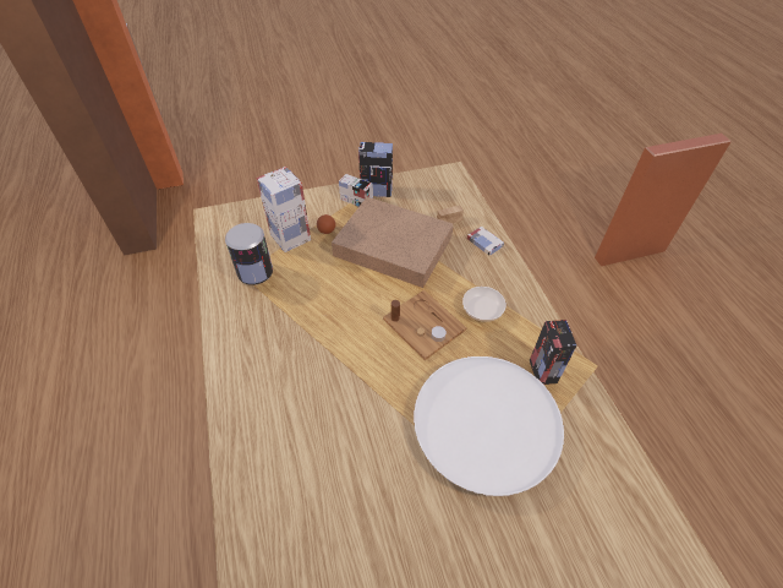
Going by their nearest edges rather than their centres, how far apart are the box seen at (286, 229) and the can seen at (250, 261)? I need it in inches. 1.6 inches.
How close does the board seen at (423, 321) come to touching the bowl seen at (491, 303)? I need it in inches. 0.8 inches.
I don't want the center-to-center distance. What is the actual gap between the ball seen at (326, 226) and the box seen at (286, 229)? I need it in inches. 0.9 inches.
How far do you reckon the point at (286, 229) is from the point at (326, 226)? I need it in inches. 3.6 inches.
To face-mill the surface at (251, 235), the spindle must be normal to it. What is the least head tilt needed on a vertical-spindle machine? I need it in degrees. 1 degree.
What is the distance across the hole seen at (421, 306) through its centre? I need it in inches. 1.3 inches.
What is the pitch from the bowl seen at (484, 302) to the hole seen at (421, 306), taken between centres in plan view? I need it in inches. 4.8 inches.
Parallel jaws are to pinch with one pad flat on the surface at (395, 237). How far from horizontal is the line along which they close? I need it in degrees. 90 degrees.
